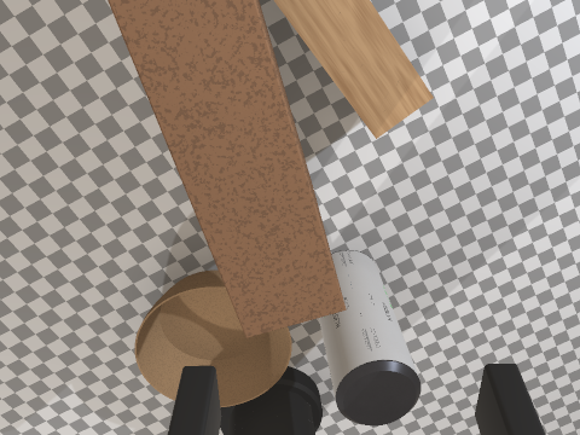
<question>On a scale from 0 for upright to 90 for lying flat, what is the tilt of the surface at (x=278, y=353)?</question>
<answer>Roughly 17 deg.</answer>
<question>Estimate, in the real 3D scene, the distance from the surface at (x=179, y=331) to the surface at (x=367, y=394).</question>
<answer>Roughly 0.188 meters.</answer>
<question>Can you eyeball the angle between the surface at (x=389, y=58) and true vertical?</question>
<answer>Roughly 90 deg.</answer>
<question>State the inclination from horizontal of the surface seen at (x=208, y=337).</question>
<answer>Roughly 0 deg.</answer>
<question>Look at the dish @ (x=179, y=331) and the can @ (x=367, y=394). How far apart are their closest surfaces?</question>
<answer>Roughly 0.024 meters.</answer>
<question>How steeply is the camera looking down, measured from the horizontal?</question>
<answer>Roughly 61 deg.</answer>
